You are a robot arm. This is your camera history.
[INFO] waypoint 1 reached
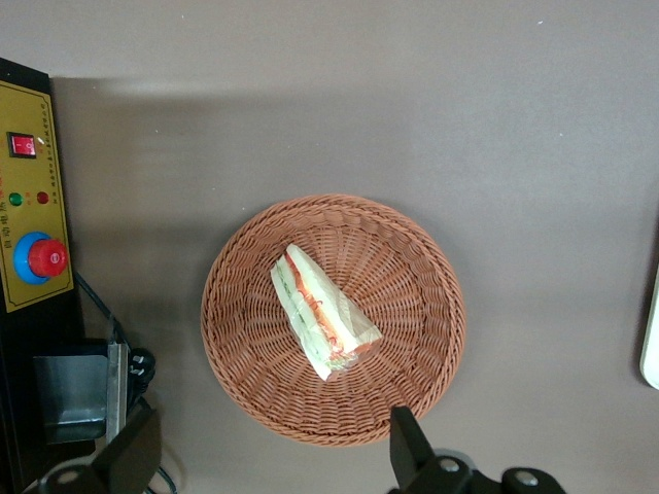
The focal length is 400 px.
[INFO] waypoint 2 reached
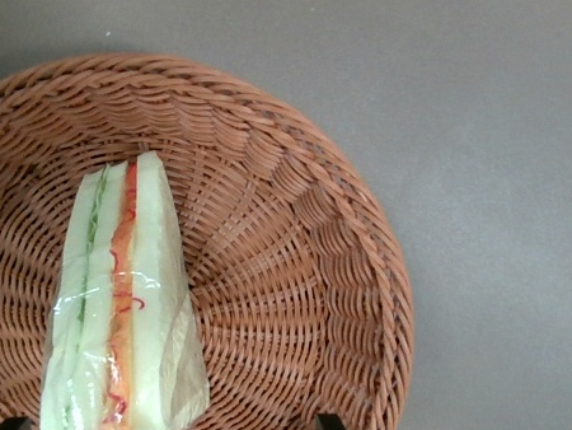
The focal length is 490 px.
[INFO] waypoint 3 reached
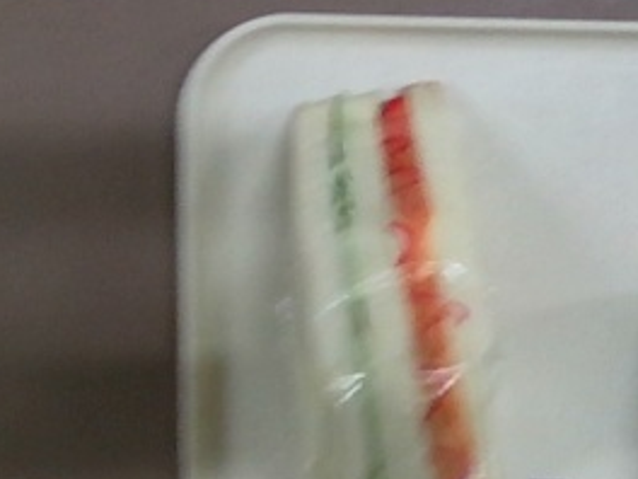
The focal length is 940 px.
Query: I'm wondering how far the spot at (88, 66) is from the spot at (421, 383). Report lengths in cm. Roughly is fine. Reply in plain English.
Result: Taking depth into account, the spot at (421, 383) and the spot at (88, 66) are 15 centimeters apart.
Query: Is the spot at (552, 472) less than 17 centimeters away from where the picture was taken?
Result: no
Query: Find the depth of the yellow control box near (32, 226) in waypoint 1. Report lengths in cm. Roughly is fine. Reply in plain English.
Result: From where the picture was taken, the yellow control box near (32, 226) in waypoint 1 is about 43 centimeters away.
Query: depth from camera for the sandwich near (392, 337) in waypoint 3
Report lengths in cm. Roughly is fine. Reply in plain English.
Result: Looking through the camera, the sandwich near (392, 337) in waypoint 3 is about 24 centimeters away.
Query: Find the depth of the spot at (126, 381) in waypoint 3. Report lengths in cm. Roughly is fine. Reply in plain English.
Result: The depth at the spot at (126, 381) in waypoint 3 is 33 centimeters.
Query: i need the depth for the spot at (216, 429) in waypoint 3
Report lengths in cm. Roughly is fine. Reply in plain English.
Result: The camera sees the spot at (216, 429) in waypoint 3 at a depth of 33 centimeters.
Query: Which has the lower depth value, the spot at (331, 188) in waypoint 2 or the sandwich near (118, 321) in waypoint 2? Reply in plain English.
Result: Measured from the camera, the closer of the spot at (331, 188) in waypoint 2 and the sandwich near (118, 321) in waypoint 2 is the sandwich near (118, 321) in waypoint 2.
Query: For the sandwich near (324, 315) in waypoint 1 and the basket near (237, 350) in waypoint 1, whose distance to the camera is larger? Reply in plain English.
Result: Comparing the basket near (237, 350) in waypoint 1 and the sandwich near (324, 315) in waypoint 1, the more distant object is the basket.
